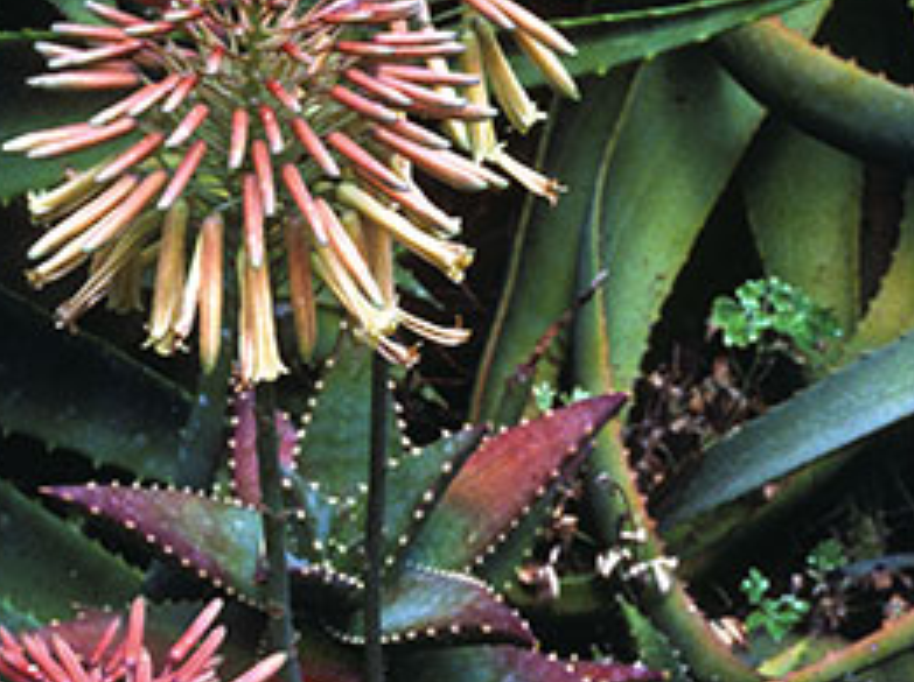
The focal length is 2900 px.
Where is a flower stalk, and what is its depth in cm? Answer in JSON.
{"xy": [274, 540], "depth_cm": 70.3}
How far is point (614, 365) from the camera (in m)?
1.010
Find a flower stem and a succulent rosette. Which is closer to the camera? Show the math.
Flower stem: at (372, 603), depth ≈ 76.3 cm
Succulent rosette: at (418, 564), depth ≈ 86.4 cm
Compare the depths: 76.3 < 86.4
Closer to the camera: flower stem
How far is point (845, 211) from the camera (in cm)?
105.7
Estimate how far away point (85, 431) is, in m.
0.987
